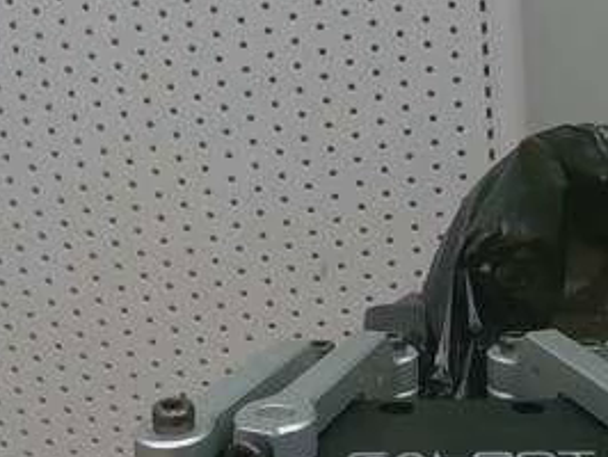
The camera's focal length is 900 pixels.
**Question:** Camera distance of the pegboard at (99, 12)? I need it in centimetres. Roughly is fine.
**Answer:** 59 centimetres

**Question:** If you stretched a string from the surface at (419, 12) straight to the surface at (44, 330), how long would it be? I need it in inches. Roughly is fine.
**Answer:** 14 inches

